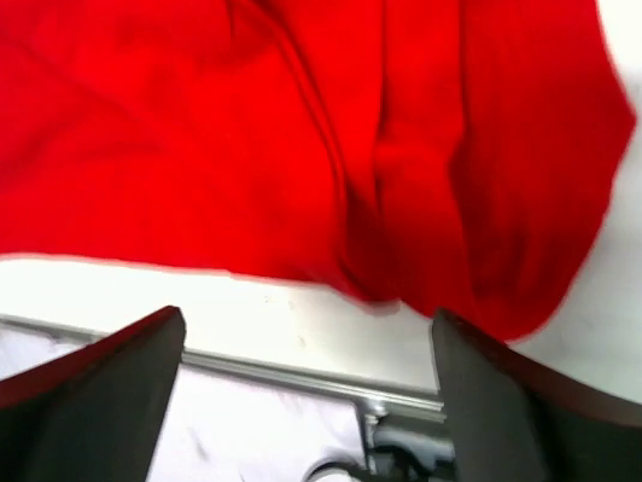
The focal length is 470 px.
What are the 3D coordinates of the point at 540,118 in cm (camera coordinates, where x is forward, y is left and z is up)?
(15.3, -7.1, 3.9)

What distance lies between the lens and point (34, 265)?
30.0 cm

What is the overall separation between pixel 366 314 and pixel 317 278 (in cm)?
2.8

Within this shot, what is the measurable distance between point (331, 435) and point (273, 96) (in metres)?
0.183

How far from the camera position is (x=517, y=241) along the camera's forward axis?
0.567 ft

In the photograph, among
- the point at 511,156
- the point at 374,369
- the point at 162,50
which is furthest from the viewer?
the point at 374,369

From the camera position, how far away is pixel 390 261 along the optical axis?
0.195 m

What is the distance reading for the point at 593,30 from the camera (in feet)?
0.452

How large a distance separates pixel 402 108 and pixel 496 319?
0.089 metres

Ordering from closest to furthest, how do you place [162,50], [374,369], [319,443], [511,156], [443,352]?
[443,352] → [511,156] → [162,50] → [374,369] → [319,443]

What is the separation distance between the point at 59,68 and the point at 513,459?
22.9cm

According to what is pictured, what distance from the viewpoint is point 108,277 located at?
27.7cm

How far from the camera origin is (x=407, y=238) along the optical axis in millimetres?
187

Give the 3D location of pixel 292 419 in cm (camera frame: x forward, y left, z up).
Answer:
(26.6, 1.6, -10.3)

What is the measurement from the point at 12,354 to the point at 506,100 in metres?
0.384

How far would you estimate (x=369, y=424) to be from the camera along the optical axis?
0.245 m

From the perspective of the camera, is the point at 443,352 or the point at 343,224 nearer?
the point at 443,352

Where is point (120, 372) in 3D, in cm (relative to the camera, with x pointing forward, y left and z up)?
(10.2, 4.4, -2.9)

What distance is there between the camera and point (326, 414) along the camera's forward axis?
25.4cm

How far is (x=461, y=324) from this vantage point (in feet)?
0.409

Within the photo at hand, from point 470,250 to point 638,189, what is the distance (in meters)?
0.058

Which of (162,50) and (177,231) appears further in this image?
(177,231)

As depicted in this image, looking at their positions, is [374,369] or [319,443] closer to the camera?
[374,369]
